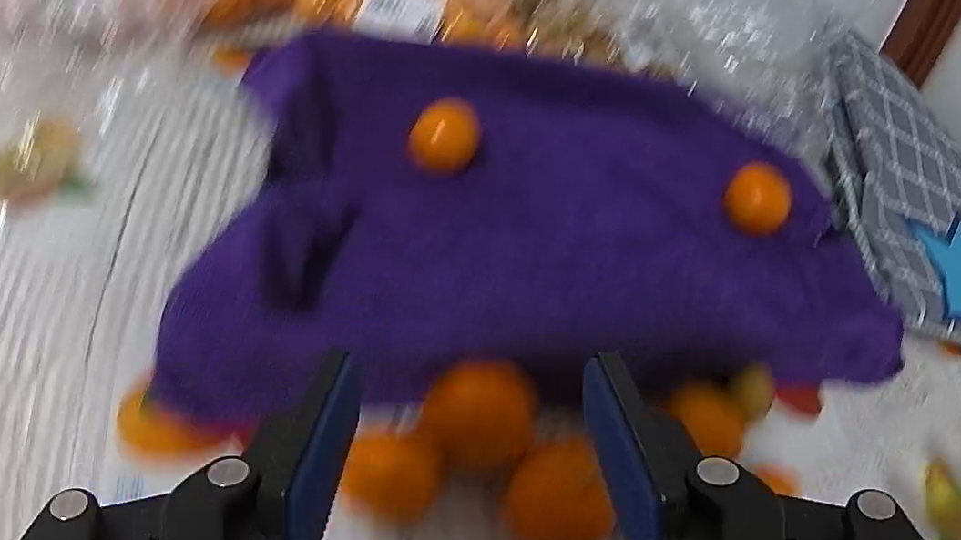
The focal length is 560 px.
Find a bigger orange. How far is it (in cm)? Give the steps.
Location: (478, 409)
Edges: (422, 407), (534, 422)
Span in pixels = √((534 - 422)² + (422 - 407)²) = 113 px
Actual span ≈ 3.8 cm
Distance from the camera = focal length × actual span / span in pixels = 560 × 3.8 / 113 = 18.8 cm
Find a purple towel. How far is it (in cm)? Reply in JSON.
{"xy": [584, 232], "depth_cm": 28.7}
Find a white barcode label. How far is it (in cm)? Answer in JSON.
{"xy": [397, 10], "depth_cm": 36.9}
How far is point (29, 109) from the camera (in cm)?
22.2
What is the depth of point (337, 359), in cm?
10.9
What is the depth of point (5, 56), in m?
0.212
